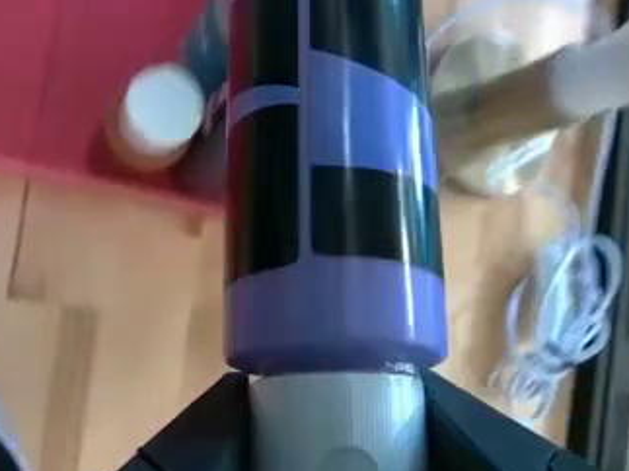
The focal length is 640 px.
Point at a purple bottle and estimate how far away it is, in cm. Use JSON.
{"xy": [333, 211], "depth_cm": 8.4}
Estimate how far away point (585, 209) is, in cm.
43.2
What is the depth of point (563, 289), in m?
0.388
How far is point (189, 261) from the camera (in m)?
0.325
